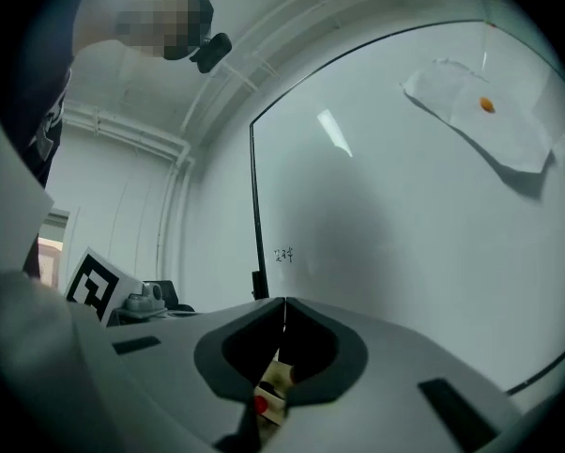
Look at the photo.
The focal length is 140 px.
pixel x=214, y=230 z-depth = 130 centimetres.
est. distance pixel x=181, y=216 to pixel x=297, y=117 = 187 centimetres.
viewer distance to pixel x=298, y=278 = 26 centimetres.
